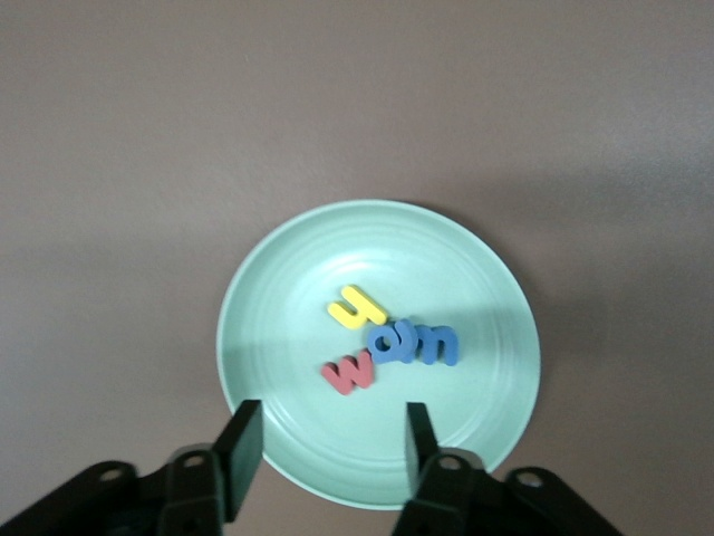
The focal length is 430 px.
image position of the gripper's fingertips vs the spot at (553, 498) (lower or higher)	Higher
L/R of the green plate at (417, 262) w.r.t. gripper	Right
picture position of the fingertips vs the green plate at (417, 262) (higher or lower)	Lower
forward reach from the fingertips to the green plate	0.111 meters
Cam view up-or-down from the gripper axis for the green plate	Up
